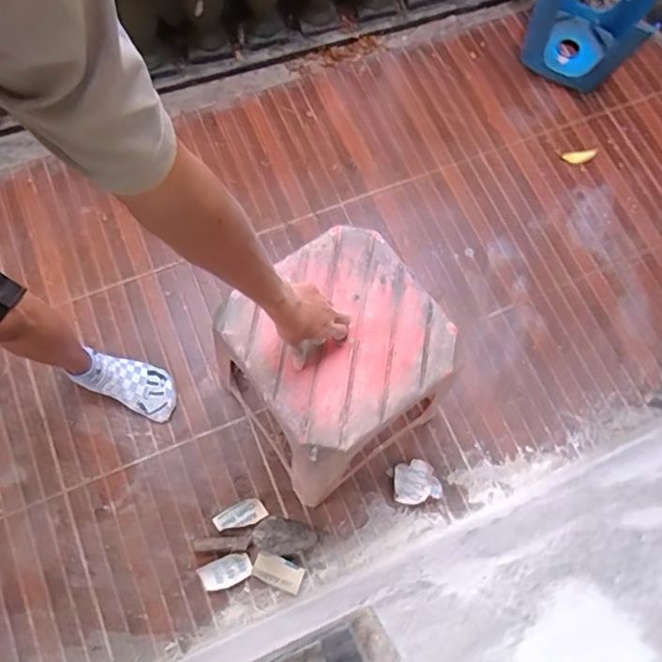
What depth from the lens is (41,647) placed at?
3.304 ft

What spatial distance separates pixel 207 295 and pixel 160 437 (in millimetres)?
339

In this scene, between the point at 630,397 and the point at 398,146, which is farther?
the point at 398,146

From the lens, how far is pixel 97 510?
107.9 cm

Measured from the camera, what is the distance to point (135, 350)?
119.3 cm

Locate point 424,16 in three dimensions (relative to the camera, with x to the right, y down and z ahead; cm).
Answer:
(25.8, -86.8, 146.6)

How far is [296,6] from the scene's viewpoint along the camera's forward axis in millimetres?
1365

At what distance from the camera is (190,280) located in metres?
1.225

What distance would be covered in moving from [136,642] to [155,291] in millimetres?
718

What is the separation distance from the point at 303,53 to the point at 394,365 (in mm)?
1054

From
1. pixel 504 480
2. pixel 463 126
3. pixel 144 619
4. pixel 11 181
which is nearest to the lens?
pixel 144 619

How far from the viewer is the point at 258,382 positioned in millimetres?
721

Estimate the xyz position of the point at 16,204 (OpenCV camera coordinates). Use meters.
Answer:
(-0.749, -0.300, 1.265)

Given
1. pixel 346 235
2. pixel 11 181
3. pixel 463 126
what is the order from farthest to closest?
pixel 463 126 > pixel 11 181 > pixel 346 235

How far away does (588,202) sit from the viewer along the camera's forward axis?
133.7 cm

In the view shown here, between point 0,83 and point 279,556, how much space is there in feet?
3.194

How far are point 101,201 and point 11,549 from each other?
766mm

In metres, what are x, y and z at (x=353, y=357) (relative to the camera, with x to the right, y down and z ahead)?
(0.032, 0.037, 0.741)

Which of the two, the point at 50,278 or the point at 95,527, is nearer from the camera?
the point at 95,527

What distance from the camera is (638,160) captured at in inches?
54.38

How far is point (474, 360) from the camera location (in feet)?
3.989

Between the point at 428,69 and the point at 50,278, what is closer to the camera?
the point at 50,278

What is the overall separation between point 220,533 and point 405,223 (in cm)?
82.1
